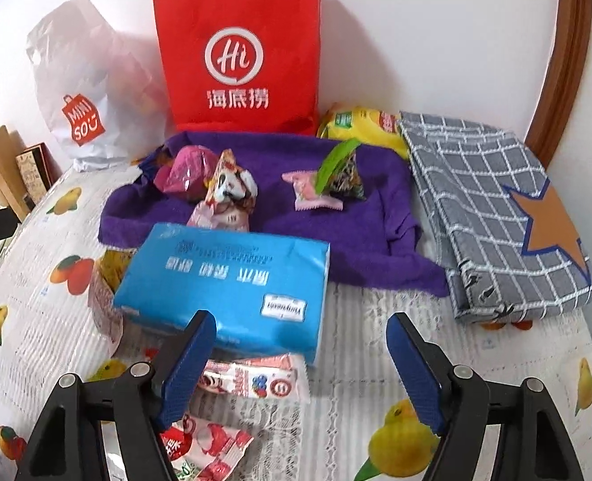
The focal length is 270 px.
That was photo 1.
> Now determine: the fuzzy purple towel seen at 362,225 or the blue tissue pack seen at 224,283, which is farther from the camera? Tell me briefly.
The fuzzy purple towel is deeper.
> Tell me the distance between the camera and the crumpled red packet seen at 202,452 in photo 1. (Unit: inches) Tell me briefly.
5.1 in.
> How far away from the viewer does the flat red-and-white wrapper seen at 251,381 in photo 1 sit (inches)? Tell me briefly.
About 6.3 in from the camera.
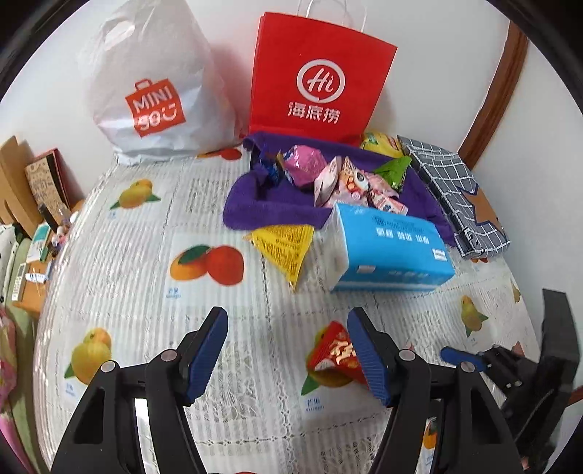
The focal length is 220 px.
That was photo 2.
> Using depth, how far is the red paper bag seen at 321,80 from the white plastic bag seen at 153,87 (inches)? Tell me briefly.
10.6 in or so.
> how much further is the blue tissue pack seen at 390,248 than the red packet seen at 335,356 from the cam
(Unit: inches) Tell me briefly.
1.3 in farther.
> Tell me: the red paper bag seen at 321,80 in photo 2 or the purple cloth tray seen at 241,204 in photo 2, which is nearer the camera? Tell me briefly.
Should be the purple cloth tray.
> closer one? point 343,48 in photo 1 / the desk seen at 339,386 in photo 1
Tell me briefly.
That's the desk seen at 339,386 in photo 1.
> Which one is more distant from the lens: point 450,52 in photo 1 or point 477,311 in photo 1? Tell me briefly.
Farther: point 450,52 in photo 1
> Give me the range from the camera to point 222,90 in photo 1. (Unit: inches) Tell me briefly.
13.3 in from the camera.
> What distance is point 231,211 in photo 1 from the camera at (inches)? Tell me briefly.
It's 10.1 in away.
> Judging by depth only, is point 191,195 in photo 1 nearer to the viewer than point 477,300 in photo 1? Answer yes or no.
no
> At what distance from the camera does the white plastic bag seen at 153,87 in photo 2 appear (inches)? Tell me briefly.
Maybe 8.5 in.
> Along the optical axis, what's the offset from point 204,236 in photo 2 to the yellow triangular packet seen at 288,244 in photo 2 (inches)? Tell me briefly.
Looks like -1.6 in.
